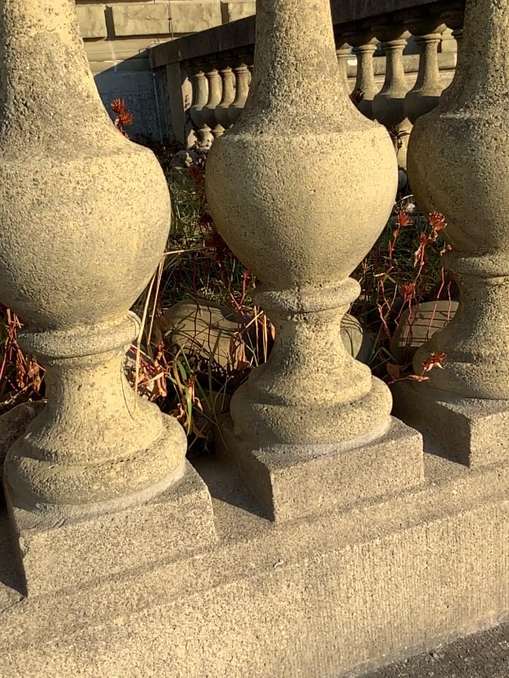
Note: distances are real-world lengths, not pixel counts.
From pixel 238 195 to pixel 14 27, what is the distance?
0.25m

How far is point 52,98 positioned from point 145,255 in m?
0.16

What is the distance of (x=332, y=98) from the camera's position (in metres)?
0.79

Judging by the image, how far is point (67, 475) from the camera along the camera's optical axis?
773 millimetres

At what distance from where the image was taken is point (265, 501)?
34.0 inches

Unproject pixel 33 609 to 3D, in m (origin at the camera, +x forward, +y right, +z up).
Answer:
(0.75, -0.21, -0.26)

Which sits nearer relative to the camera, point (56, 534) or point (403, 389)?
point (56, 534)

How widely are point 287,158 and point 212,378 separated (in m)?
0.35

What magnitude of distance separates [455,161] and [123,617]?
593mm

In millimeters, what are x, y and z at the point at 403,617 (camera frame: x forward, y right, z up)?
(912, 172, -322)

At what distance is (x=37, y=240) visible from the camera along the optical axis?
683 mm

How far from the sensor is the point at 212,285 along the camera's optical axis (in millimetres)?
1001

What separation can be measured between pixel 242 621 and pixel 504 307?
482mm

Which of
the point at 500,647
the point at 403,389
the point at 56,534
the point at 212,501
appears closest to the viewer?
the point at 56,534

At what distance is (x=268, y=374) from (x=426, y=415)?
0.76 ft

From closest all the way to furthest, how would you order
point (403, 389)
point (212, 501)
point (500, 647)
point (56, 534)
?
point (56, 534) < point (212, 501) < point (500, 647) < point (403, 389)

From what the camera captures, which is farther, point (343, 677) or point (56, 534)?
point (343, 677)

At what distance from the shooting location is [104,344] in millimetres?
781

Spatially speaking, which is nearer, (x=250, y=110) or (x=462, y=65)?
(x=250, y=110)

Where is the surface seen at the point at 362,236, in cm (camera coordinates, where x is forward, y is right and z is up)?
(82, 11, 11)

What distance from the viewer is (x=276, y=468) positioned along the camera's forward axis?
0.85m

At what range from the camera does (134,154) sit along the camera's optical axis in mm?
727

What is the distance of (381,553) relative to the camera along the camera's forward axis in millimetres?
877
